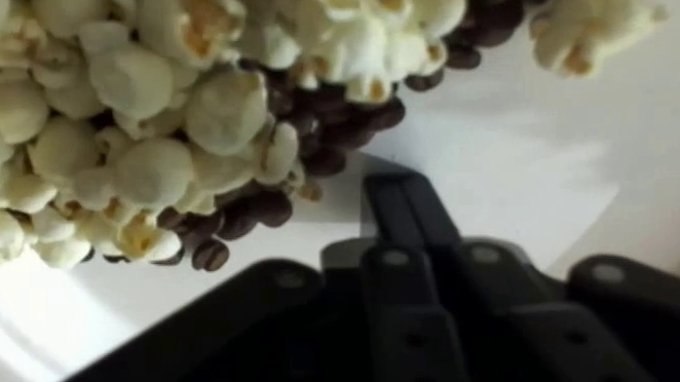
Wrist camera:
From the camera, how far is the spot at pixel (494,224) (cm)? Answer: 18.5
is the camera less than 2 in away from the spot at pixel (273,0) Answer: no
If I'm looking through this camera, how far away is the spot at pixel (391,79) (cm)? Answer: 13.2
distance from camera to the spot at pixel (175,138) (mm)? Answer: 142
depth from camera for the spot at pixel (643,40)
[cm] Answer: 15.1
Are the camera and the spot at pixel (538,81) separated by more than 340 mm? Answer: no
